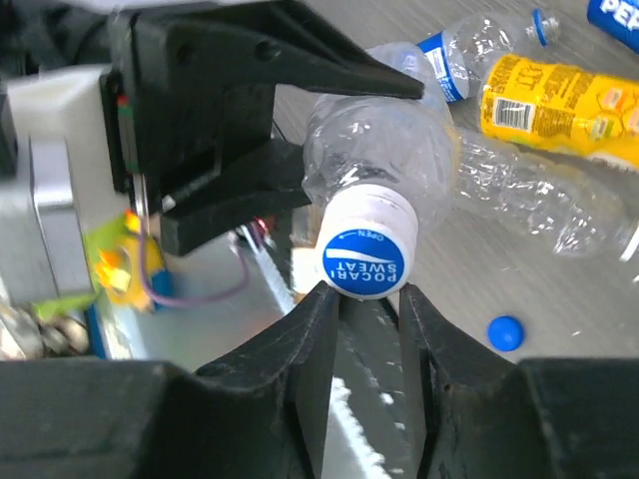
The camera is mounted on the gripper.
Input: Looking at this photo directly, which side of the picture is the bottle at [462, 49] on, right or left?
Output: right
Input: A time-of-flight sensor at the camera times light round trips. Which gives the longer round trip: the cap at [368, 227] or the bottle at [462, 49]?
Output: the bottle
Input: Is it false that the cap at [368, 227] is closer to the camera than the bottle at [462, 49]?
Output: no
